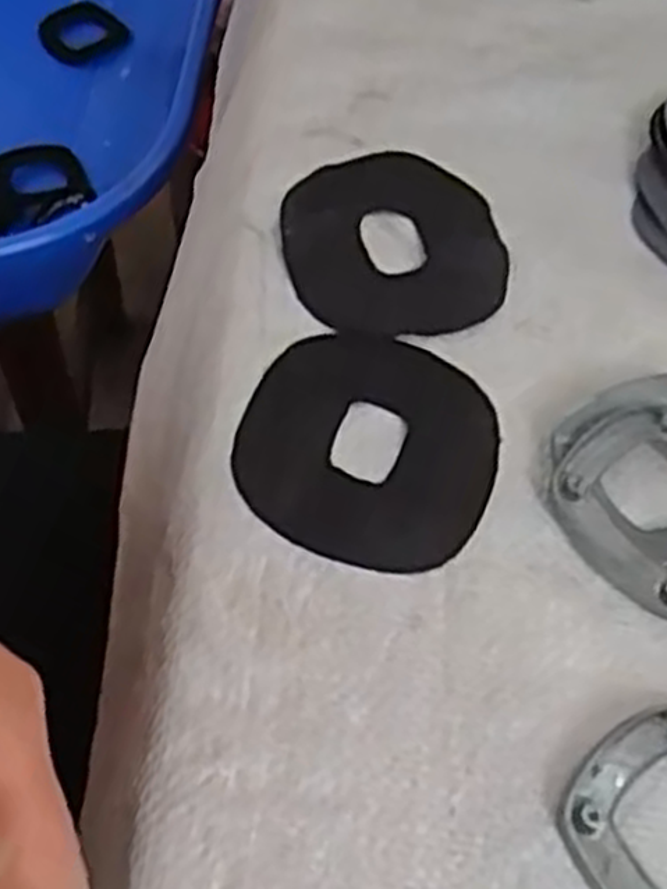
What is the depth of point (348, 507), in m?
0.326
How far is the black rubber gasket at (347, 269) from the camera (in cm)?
37.4
